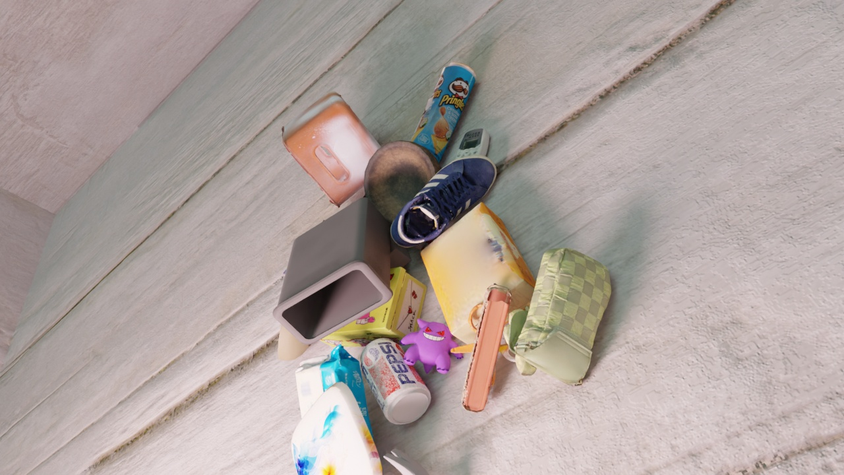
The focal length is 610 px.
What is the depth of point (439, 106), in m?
1.229
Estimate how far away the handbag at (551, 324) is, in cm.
83.8
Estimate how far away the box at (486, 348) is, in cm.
86.8
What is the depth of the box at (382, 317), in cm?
111.7
